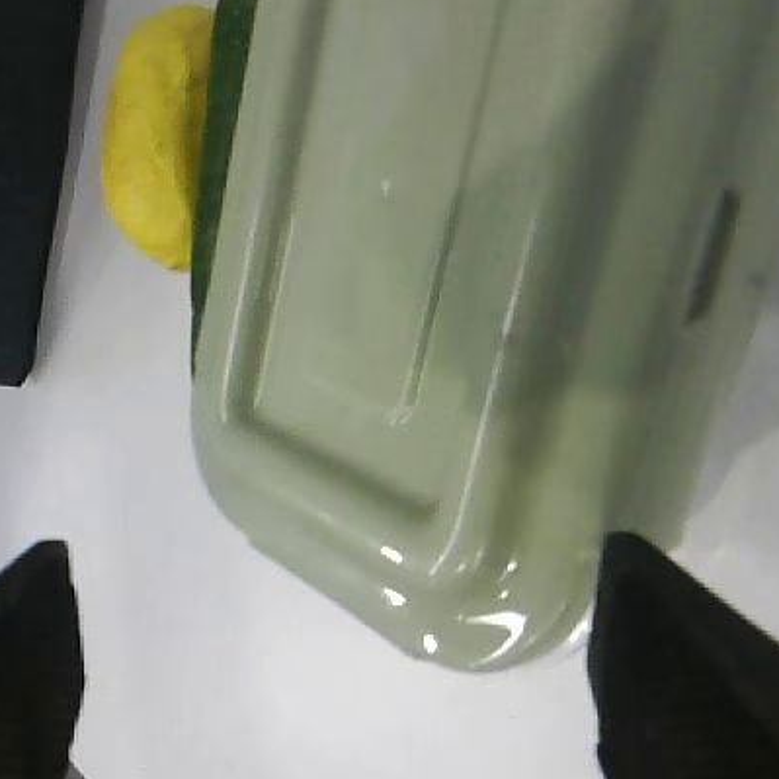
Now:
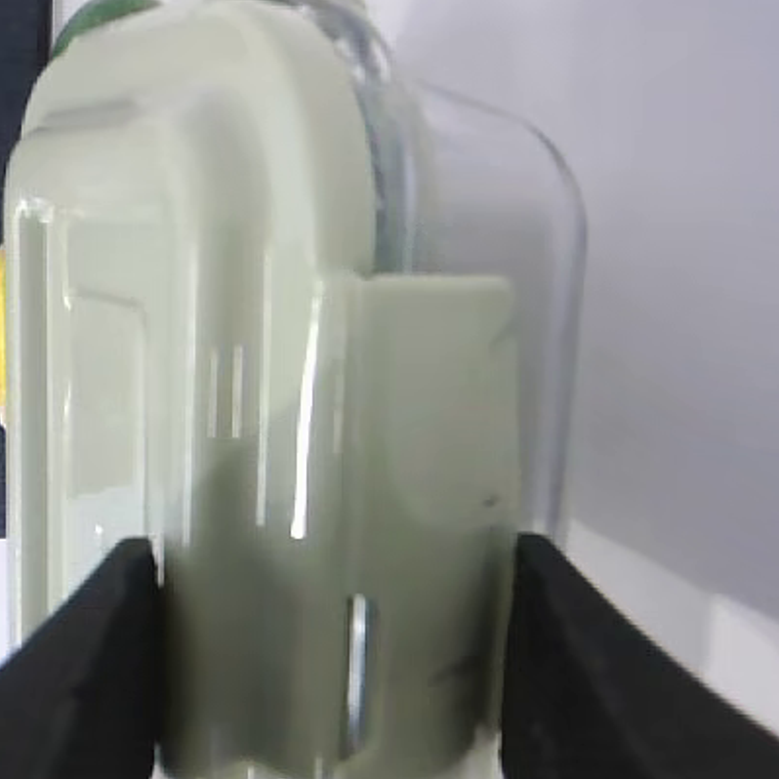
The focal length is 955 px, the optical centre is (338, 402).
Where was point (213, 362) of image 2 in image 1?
out of view
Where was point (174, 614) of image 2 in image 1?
on the gripper
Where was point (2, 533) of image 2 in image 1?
[0, 382]
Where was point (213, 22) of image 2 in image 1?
out of view
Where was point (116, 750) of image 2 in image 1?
on the gripper
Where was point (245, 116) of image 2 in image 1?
out of view
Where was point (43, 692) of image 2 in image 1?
on the gripper
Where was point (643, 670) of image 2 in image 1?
on the gripper
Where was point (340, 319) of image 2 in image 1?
out of view
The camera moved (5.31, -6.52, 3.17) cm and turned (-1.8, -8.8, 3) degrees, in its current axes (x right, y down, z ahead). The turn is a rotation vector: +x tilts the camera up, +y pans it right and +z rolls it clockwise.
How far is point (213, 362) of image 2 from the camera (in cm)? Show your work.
Match in image 1: out of view, so can't triangulate
Depth by eye ≈ 9.1 cm
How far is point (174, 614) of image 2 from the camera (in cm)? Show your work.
Match in image 1: it moves with the camera, so can't triangulate
Depth by eye ≈ 10.3 cm
